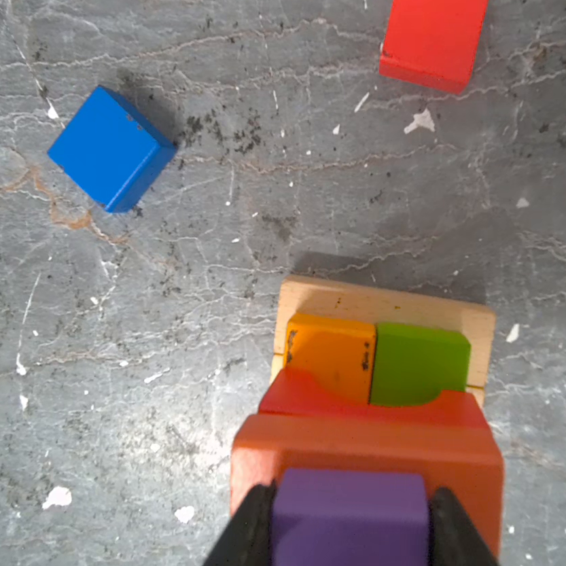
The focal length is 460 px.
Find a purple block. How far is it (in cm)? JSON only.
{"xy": [349, 522], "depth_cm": 8.4}
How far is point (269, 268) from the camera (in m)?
0.173
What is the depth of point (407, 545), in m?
0.083
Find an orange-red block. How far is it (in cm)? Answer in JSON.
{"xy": [454, 456], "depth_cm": 9.9}
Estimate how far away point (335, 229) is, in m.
0.170
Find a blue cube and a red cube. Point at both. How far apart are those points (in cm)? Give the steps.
Blue cube: pixel (114, 153), depth ≈ 15.7 cm
Red cube: pixel (440, 6), depth ≈ 14.8 cm
Difference across the image ≈ 11.8 cm
Depth difference = 15.7 − 14.8 = 0.9 cm
Straight-line distance = √(difference across the image² + depth difference²) = √(11.8² + 0.9²) = 11.8 cm
